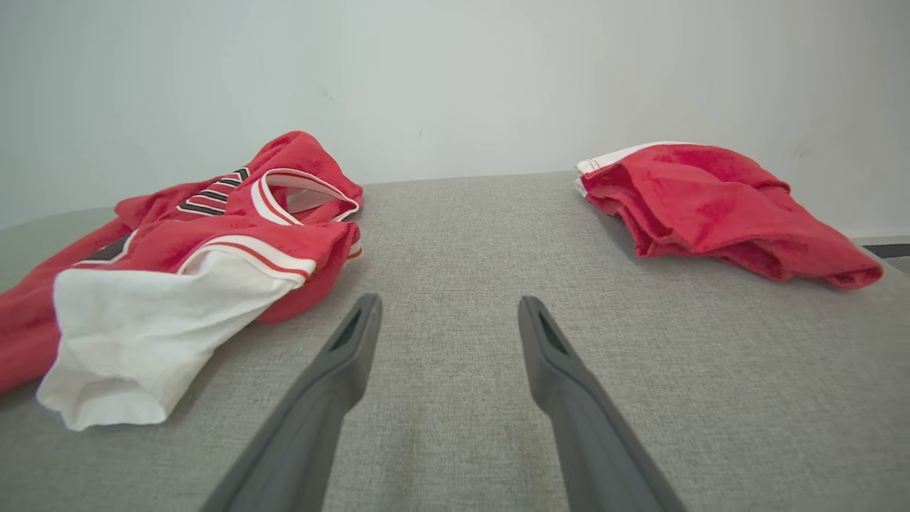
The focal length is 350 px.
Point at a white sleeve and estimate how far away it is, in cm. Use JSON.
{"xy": [143, 321], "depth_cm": 16.6}
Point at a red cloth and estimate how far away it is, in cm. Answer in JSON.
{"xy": [702, 205], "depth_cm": 22.7}
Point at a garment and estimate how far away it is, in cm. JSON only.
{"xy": [222, 251], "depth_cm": 17.7}
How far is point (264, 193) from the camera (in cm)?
26.4
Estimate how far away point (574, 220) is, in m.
0.298
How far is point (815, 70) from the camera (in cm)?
57.2
